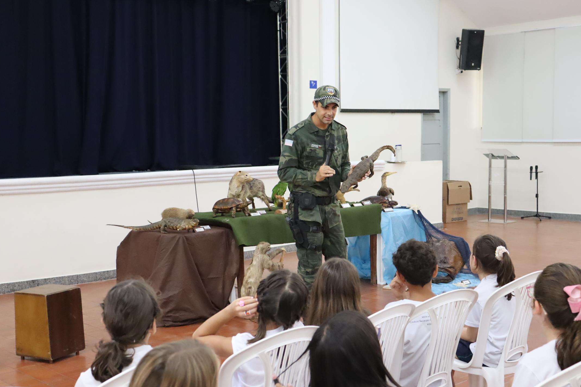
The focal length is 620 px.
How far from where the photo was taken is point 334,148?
4.38 metres

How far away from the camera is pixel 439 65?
412 inches

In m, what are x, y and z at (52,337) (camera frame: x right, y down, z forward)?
(-1.49, 0.90, 3.84)

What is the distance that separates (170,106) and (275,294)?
5693mm

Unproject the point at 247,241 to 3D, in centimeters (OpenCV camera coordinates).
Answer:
(-34, 38, 482)

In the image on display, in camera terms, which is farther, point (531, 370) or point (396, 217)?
point (396, 217)

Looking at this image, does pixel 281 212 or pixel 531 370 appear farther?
pixel 281 212

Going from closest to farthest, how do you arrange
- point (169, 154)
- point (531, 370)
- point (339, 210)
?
point (531, 370) < point (339, 210) < point (169, 154)

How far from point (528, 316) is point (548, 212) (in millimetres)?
8293

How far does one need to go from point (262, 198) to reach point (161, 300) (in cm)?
127

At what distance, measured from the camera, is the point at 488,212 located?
1021 cm

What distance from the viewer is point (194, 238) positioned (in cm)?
466

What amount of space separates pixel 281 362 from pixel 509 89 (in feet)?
32.5

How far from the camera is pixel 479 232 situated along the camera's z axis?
890 cm

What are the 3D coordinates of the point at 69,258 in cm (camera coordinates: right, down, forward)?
(-222, 65, 618)

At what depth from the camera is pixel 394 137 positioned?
30.9 feet

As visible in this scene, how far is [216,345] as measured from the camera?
86.5 inches

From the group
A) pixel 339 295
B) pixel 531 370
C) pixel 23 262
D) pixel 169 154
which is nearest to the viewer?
pixel 531 370

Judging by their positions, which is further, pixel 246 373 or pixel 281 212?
pixel 281 212

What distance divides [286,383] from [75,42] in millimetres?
5743

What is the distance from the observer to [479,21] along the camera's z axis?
35.5 ft

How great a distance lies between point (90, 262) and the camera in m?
6.30

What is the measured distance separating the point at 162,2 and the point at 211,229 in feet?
12.2
